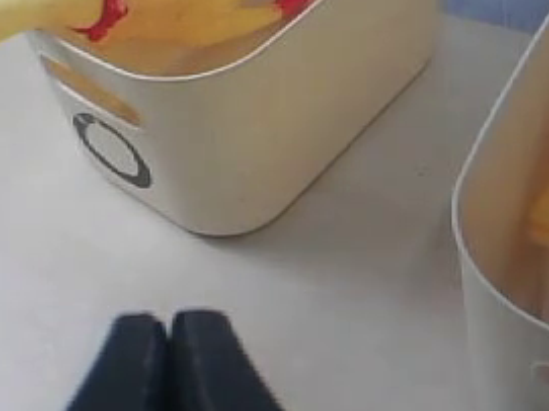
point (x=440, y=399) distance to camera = 512 mm
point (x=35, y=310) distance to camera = 575 mm
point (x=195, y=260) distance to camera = 584 mm
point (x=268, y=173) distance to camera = 549 mm
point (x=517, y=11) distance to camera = 852 mm
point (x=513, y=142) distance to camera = 447 mm
